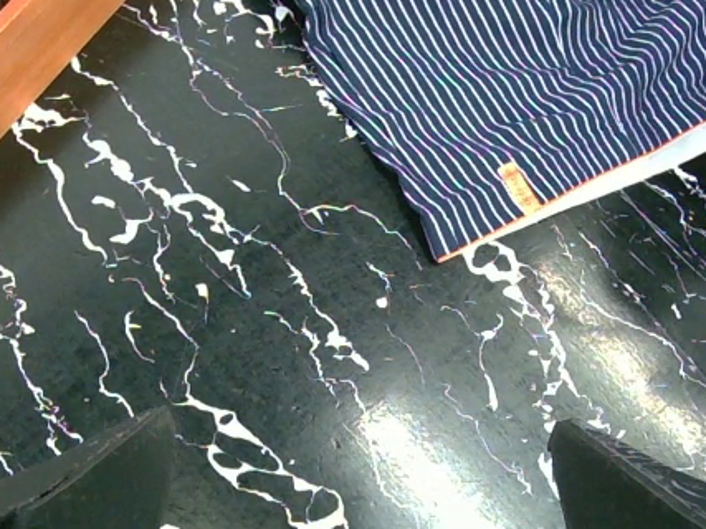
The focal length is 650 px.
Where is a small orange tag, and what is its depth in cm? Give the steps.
Position in the image: (516, 185)
Edge pixels: (504, 166), (534, 211)
Size in pixels = √((534 − 504)² + (211 − 166)²) = 54 px
Actual size ≈ 3.0 cm
Depth = focal length × actual size ÷ size in pixels = 650 × 3.0 ÷ 54 = 36.1 cm
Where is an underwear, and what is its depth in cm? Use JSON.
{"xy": [524, 83], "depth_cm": 36.4}
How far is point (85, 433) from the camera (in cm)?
30.0
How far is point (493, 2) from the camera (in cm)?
36.9
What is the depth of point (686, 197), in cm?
37.0
